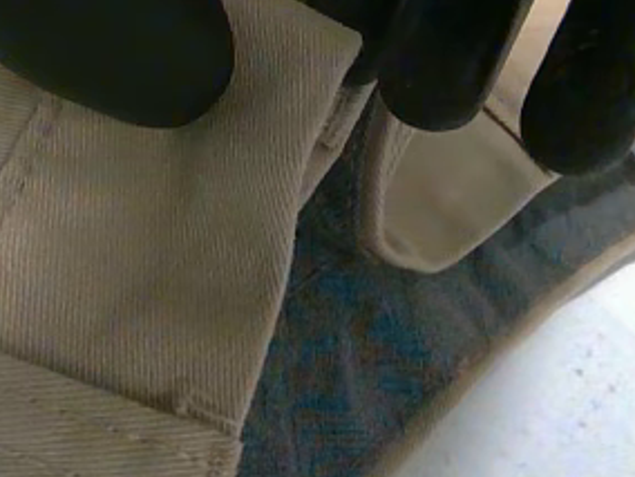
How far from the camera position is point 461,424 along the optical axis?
0.16 m

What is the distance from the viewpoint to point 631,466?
0.17 meters

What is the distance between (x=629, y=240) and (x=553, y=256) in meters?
0.03

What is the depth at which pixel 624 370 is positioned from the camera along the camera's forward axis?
7.23 inches

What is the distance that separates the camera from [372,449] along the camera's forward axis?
0.15 m

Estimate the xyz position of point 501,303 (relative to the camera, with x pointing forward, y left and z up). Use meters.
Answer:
(0.183, -0.038, -0.013)

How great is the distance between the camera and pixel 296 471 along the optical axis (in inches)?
5.90

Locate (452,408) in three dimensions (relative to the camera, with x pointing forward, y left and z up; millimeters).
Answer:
(164, -24, -30)

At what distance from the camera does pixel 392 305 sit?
17.4 cm

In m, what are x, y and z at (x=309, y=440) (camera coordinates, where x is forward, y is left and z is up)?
(0.154, 0.001, -0.034)

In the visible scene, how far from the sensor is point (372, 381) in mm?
163

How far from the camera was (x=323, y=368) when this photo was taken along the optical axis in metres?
0.16

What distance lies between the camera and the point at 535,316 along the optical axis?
7.23 inches

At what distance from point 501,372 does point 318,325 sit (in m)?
0.04
